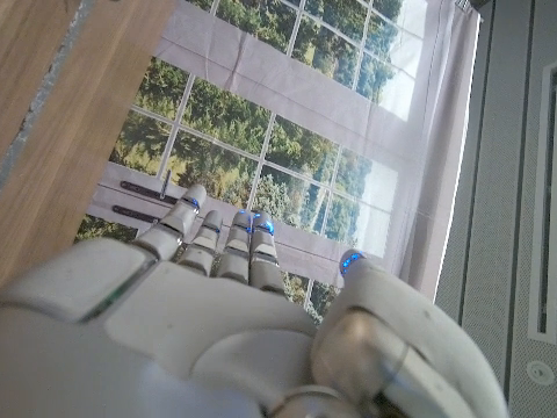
How far do you reckon the spot at pixel 414,254 is from the spot at pixel 468,201 in centimetres? Answer: 87 cm
How far do you reckon the spot at pixel 216,40 is from the spot at pixel 94,107 in centimetres? Answer: 36 cm
How far do you reckon the spot at pixel 348,113 is from the spot at pixel 479,151 in centimetres? Answer: 113 cm
Which is at less depth: the spot at pixel 556,297 or the spot at pixel 414,254? Answer: the spot at pixel 414,254
i need the depth for the spot at pixel 468,201
In centimetres, please. Answer: 140 cm
